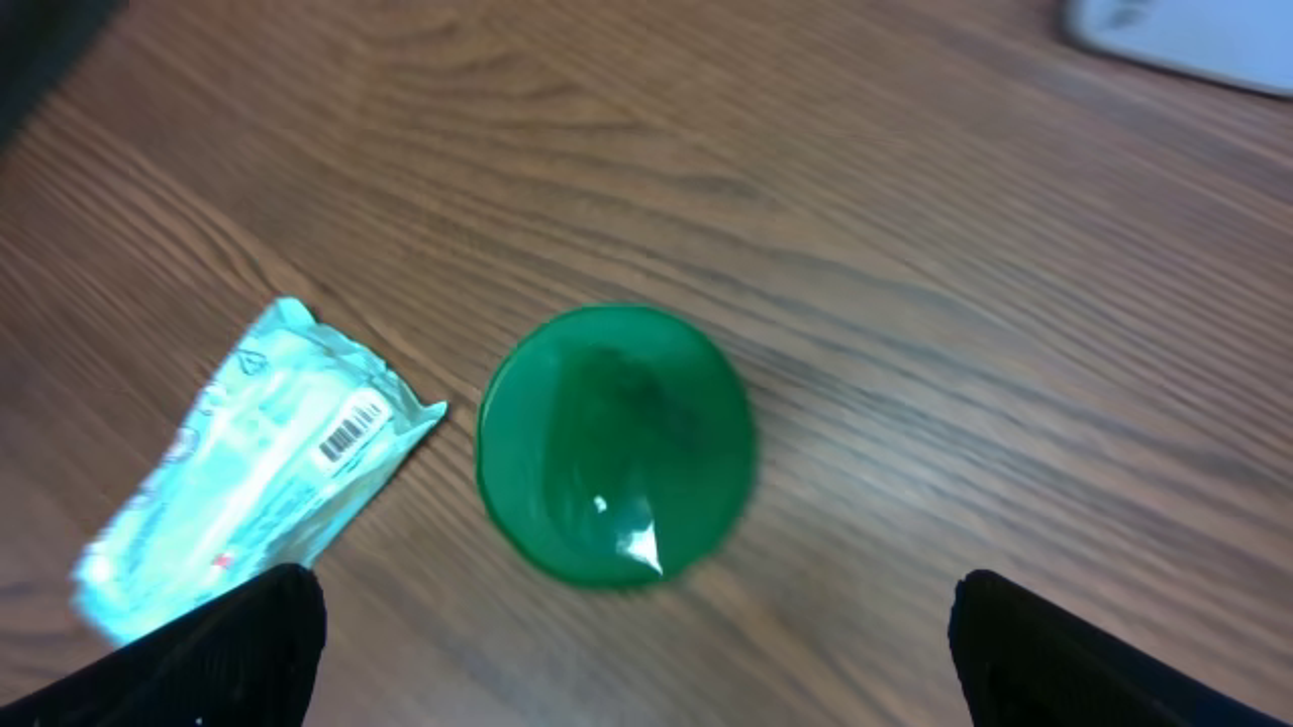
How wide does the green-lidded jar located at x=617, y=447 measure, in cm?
6.3 cm
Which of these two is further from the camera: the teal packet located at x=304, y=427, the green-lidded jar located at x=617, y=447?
The teal packet
